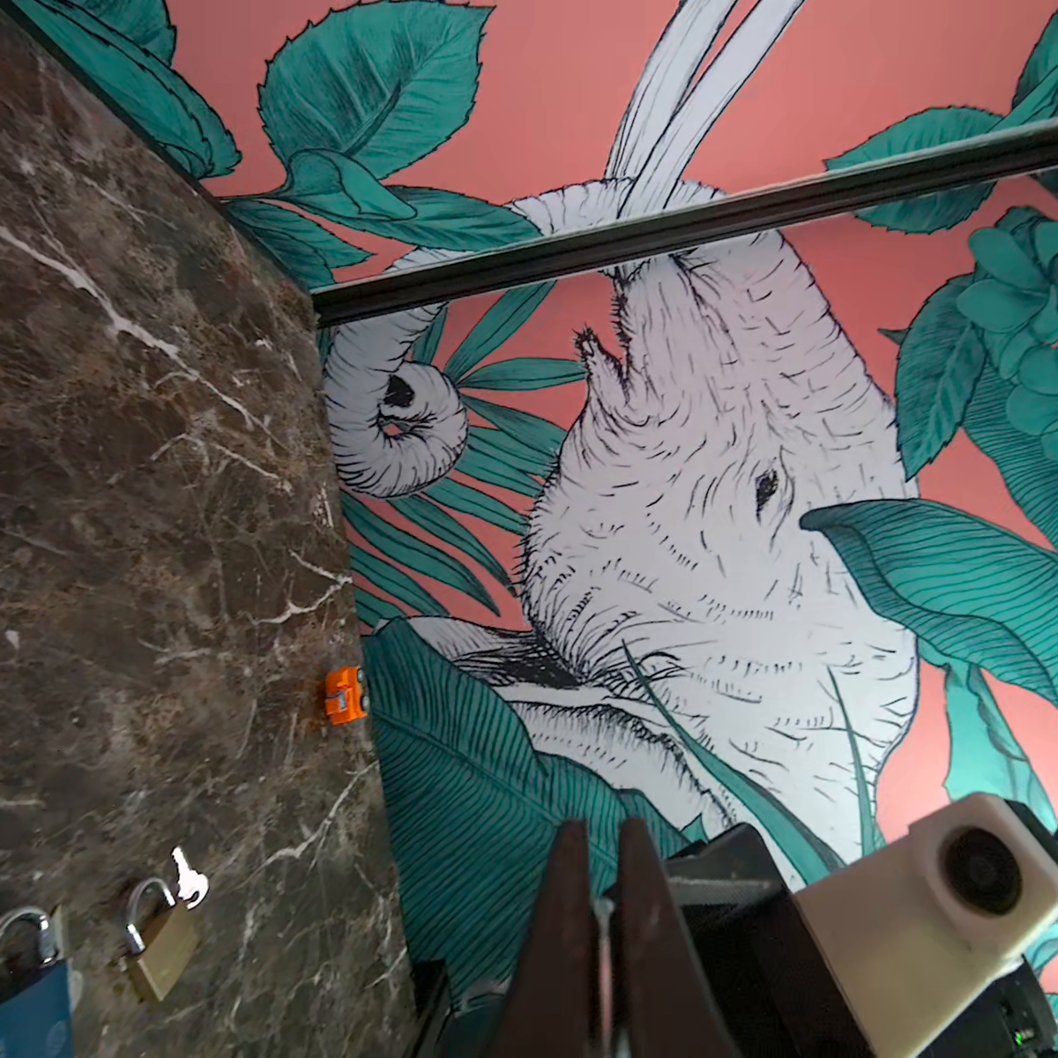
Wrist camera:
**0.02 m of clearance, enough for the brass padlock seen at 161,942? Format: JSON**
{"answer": false}

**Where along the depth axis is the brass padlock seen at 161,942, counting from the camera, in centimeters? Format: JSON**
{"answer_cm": 30.2}

